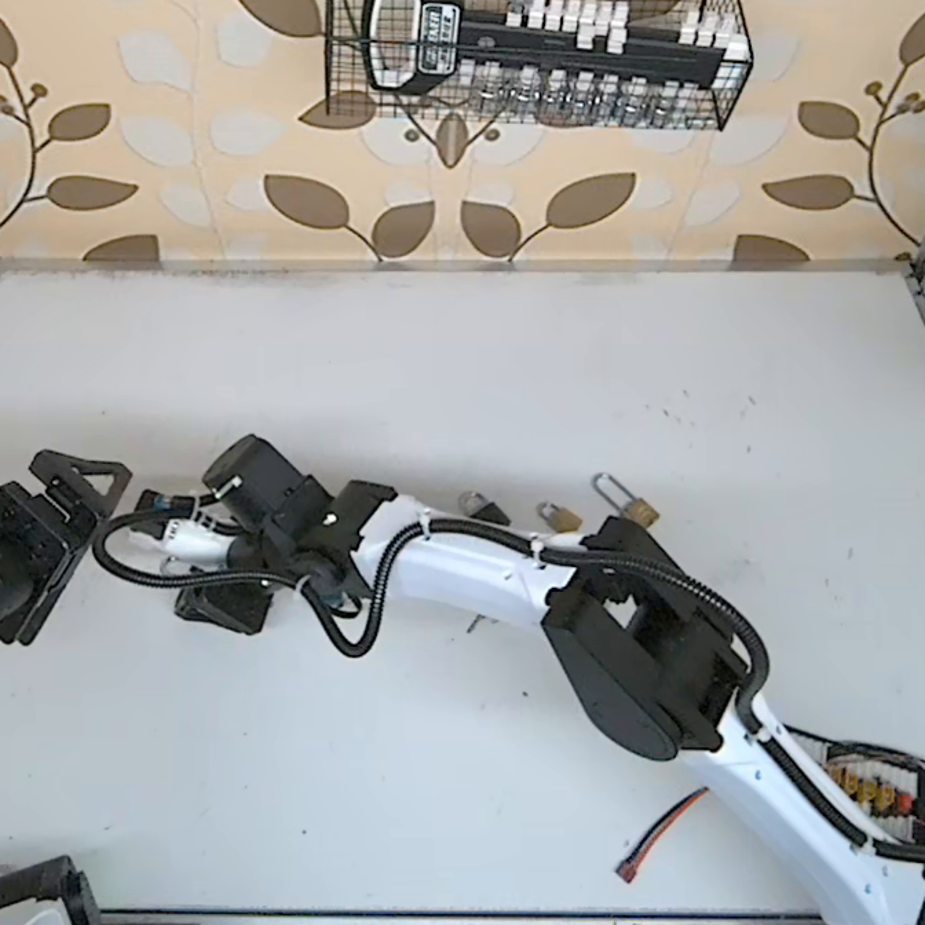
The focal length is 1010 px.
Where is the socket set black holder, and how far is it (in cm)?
(570, 44), 83.9 cm
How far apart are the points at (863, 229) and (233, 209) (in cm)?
75.8
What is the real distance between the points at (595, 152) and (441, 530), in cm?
60.2
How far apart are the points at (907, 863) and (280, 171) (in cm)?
87.3
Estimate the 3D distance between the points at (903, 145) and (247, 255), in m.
0.769
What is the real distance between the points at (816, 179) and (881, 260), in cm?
17.9
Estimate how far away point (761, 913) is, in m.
0.784
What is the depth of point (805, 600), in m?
0.949
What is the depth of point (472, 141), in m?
1.134
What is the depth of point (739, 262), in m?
1.272
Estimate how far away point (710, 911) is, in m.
0.786
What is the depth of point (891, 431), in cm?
109.0
